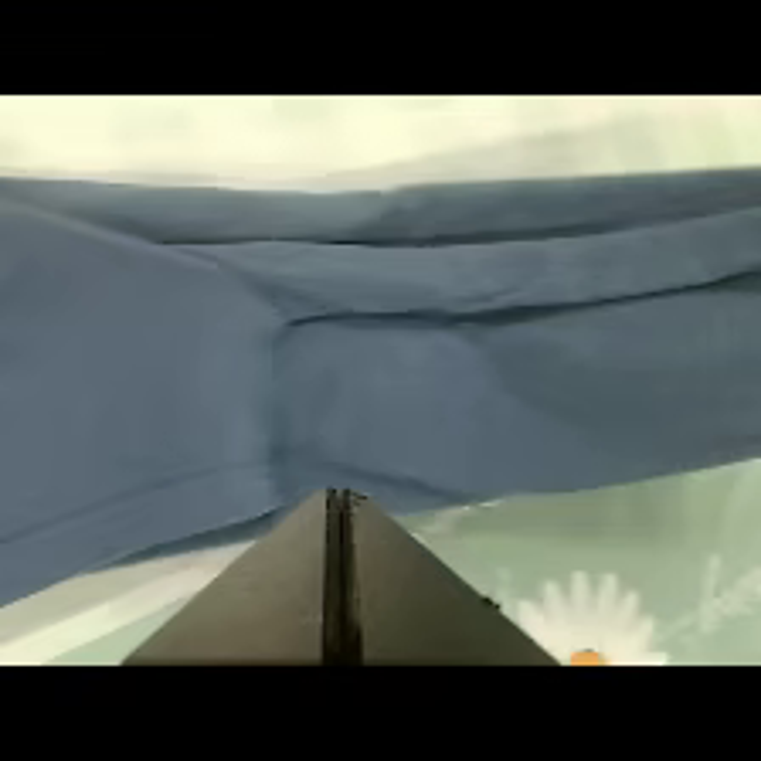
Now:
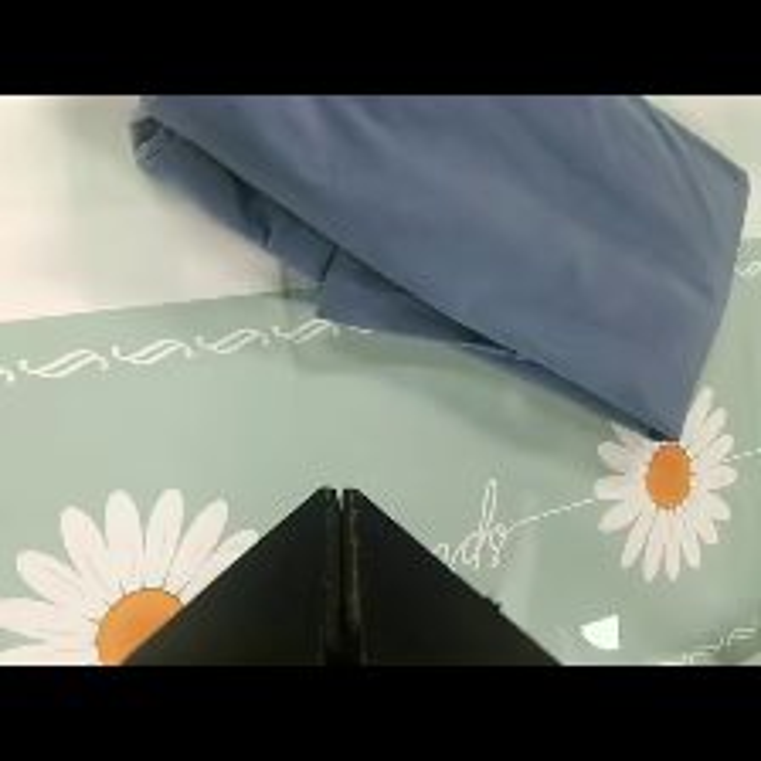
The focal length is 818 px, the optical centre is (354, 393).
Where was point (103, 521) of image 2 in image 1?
out of view
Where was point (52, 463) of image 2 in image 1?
out of view
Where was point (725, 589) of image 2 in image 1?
out of view
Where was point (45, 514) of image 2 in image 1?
out of view
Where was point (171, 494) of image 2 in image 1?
out of view
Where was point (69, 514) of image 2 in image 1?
out of view
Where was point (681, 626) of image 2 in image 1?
out of view
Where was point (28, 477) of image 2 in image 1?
out of view
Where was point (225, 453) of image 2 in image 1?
out of view
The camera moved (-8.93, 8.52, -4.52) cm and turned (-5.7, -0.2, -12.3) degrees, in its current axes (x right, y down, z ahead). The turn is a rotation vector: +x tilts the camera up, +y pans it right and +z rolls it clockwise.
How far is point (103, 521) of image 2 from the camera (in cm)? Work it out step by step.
Match in image 1: out of view, so can't triangulate
Depth by eye ≈ 31.8 cm
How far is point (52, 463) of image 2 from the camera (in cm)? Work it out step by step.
Match in image 1: out of view, so can't triangulate
Depth by eye ≈ 30.9 cm
